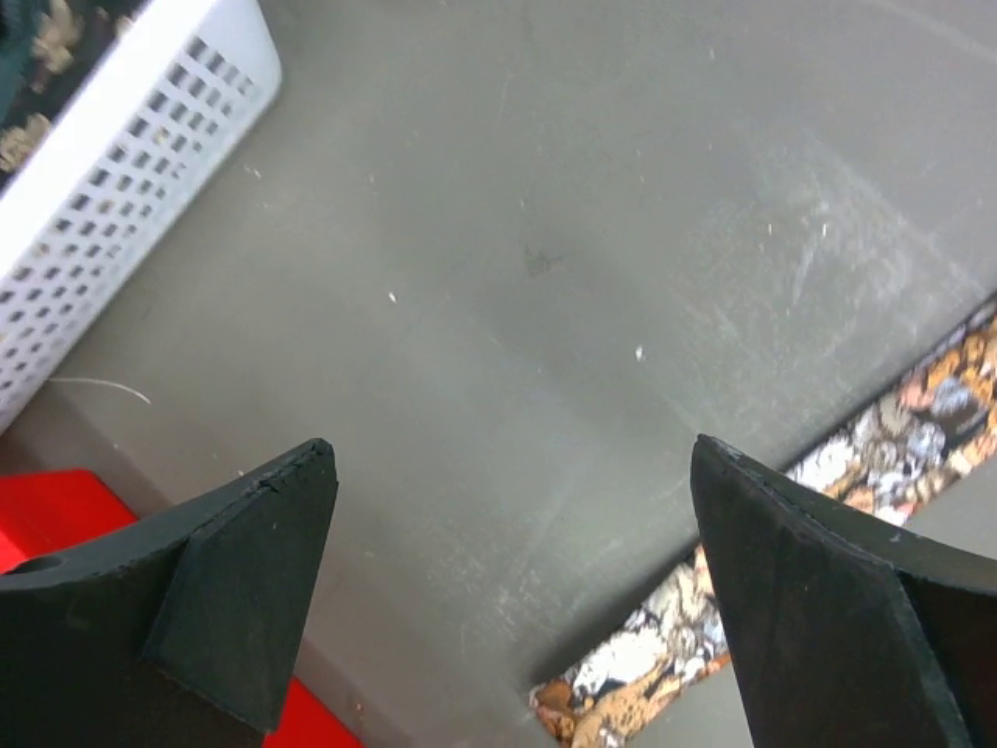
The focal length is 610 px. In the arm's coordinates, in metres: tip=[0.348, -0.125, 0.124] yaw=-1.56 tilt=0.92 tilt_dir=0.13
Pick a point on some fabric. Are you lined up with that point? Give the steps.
Fabric: pixel (923, 437)
Spot straight below the gripper: (552, 430)
Error right in the picture: about 0.143 m
Error up in the picture: about -0.003 m
Picture right, in the arm's axes = (cos(yaw), sin(yaw)) = (cos(-1.56), sin(-1.56)) = (0.011, -1.000)
Picture up, in the arm's axes = (-sin(yaw), cos(yaw)) = (1.000, 0.011)
Move = error right * picture right + error up * picture up = 0.143 * (0.011, -1.000) + (-0.003) * (1.000, 0.011) = (-0.001, -0.143) m
Target = tip + move = (0.348, -0.125) + (-0.001, -0.143) = (0.347, -0.268) m
Distance to move = sqrt((-0.001)^2 + (-0.143)^2) = 0.143 m
Lined up (within 0.02 m)? 0.143 >= 0.02, so no
